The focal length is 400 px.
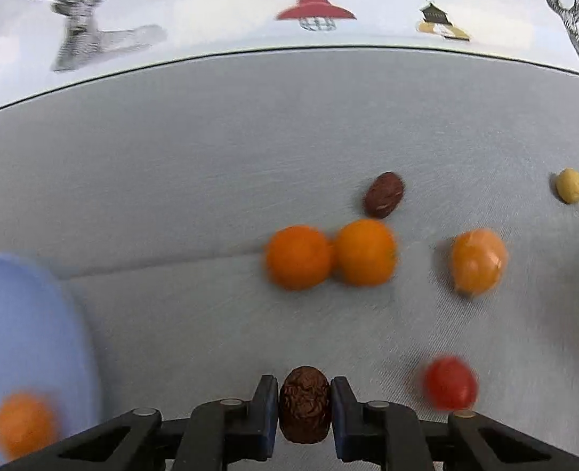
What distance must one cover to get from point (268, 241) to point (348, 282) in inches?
2.10

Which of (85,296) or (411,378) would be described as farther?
(85,296)

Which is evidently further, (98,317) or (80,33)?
(80,33)

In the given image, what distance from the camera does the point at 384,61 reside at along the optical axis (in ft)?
1.079

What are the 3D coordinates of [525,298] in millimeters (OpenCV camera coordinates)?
(150, 36, 218)

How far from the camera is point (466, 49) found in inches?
13.62

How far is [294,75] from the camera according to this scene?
12.36 inches

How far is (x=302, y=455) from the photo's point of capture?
174 millimetres

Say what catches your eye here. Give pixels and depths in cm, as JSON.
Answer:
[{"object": "grey cloth", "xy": [158, 157], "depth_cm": 26.9}, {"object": "red tomato", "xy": [449, 382], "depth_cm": 17.3}, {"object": "small yellow fruit", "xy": [570, 185], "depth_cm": 25.2}, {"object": "brown wrinkled date", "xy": [305, 402], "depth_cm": 12.5}]

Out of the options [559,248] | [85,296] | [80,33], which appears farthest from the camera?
[80,33]

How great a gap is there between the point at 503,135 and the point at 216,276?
0.827ft

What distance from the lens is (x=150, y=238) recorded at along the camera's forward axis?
0.236 metres

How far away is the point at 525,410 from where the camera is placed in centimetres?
18.2

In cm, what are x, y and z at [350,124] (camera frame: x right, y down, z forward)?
(4.4, -8.3, 28.5)

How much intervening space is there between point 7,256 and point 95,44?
26.1cm

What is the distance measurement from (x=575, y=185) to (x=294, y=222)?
8.69 inches

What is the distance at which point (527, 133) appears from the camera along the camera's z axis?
0.293m

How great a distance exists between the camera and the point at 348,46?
1.110ft
